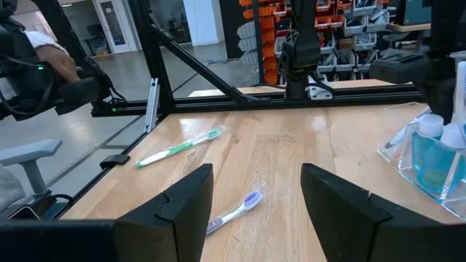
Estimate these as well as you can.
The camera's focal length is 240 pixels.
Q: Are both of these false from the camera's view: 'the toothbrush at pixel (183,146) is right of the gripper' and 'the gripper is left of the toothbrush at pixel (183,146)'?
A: Yes.
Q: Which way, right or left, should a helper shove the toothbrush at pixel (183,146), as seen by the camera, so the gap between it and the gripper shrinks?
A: Right.
